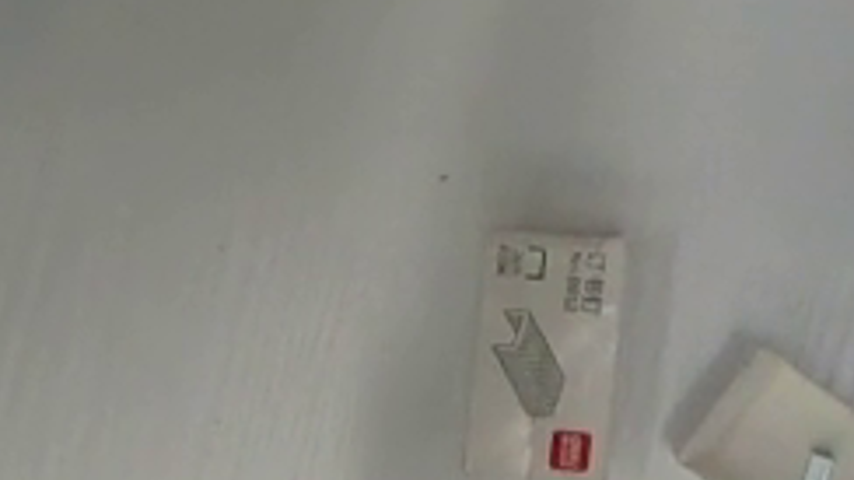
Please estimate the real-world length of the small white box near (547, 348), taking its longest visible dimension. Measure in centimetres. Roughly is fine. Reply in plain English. It's 5 cm long.
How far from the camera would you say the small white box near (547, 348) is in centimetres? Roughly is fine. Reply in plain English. 29 cm.
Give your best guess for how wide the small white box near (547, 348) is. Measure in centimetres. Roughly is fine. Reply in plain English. That'd be about 3 cm.
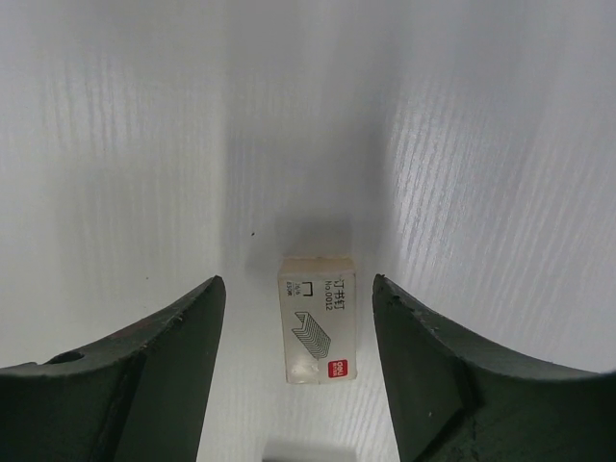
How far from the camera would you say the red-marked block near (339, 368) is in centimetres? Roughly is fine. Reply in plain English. 16 cm.
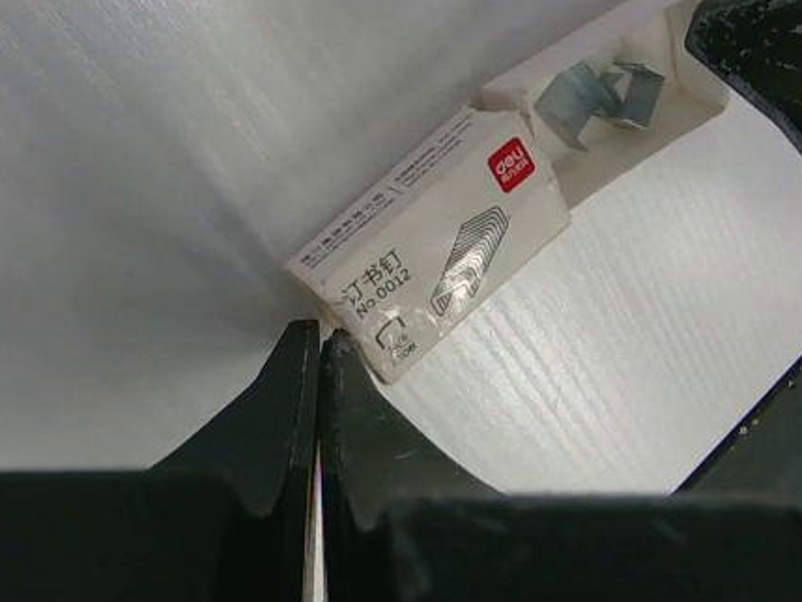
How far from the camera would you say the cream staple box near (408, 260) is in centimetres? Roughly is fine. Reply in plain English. 14 cm.
